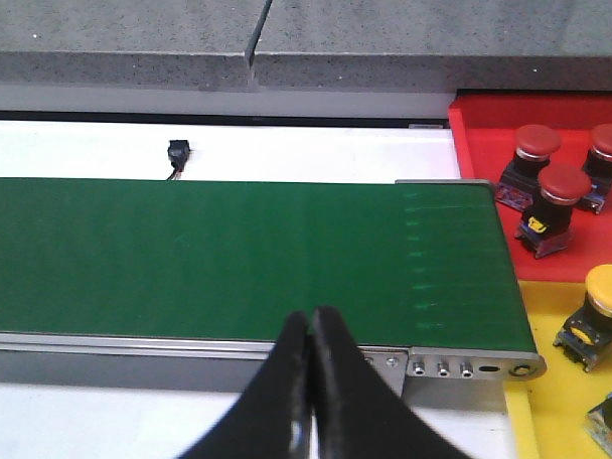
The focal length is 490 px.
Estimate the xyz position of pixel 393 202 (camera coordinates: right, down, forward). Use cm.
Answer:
(6.8, -2.1, 38.7)

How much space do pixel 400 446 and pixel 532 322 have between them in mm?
366

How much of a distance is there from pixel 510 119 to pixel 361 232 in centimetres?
28.3

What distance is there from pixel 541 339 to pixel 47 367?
357 mm

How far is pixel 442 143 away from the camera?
547mm

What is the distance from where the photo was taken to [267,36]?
0.531 m

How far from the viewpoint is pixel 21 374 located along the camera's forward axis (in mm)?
362

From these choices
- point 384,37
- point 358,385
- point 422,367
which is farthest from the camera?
point 384,37

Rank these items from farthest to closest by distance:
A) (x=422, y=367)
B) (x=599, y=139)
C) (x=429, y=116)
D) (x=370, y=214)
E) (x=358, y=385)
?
(x=429, y=116), (x=599, y=139), (x=370, y=214), (x=422, y=367), (x=358, y=385)

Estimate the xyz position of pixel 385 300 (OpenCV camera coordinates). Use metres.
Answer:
(0.052, 0.047, 0.328)

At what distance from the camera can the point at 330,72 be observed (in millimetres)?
515

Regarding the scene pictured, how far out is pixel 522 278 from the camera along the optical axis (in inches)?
15.06

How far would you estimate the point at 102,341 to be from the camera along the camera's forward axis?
0.323 m

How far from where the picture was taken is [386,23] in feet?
1.775

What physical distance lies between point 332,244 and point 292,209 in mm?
47

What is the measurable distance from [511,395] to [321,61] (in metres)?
0.352

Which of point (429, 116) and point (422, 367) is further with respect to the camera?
point (429, 116)

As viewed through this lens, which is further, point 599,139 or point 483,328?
point 599,139

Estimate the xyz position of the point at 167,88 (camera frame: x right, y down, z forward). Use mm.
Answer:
(-155, -159, 555)

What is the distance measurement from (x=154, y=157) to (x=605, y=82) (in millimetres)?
477

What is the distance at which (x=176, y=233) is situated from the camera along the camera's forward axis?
37.6 cm

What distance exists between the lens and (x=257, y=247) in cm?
36.4

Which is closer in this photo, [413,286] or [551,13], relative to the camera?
[413,286]
